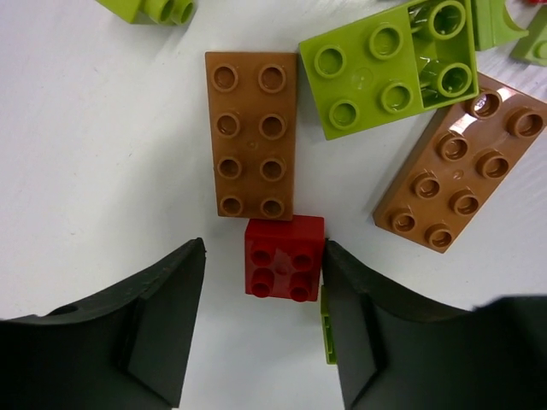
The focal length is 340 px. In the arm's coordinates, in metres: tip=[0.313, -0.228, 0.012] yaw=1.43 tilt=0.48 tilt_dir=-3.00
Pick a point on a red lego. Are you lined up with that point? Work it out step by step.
Red lego: at (284, 251)
Where the gripper would land: (261, 247)
Offset right in the image ≈ 0.012 m
Offset up in the image ≈ 0.007 m
Image right, in the arm's axes = (cos(yaw), sin(yaw)) = (cos(1.43), sin(1.43)) = (0.140, 0.990)
Image up, in the arm's axes = (-sin(yaw), cos(yaw)) = (-0.990, 0.140)
Move = offset right × image right + offset up × image up = 0.012 × (0.140, 0.990) + 0.007 × (-0.990, 0.140) = (-0.005, 0.013) m
Goal = tip + move = (0.313, -0.228) + (-0.005, 0.013) = (0.308, -0.215) m
Distance to move = √((-0.005)² + 0.013²) = 0.014 m
Lined up (within 0.02 m)? 0.014 < 0.02, so yes
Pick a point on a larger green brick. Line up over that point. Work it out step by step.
Larger green brick: at (399, 63)
Where the gripper would land: (261, 247)
Offset right in the image ≈ 0.047 m
Offset up in the image ≈ 0.075 m
Image right, in the arm's axes = (cos(yaw), sin(yaw)) = (cos(1.43), sin(1.43)) = (0.140, 0.990)
Image up, in the arm's axes = (-sin(yaw), cos(yaw)) = (-0.990, 0.140)
Move = offset right × image right + offset up × image up = 0.047 × (0.140, 0.990) + 0.075 × (-0.990, 0.140) = (-0.068, 0.057) m
Goal = tip + move = (0.313, -0.228) + (-0.068, 0.057) = (0.245, -0.171) m
Distance to move = √((-0.068)² + 0.057²) = 0.089 m
Lined up to begin with (within 0.02 m)? 0.089 ≥ 0.02, so no
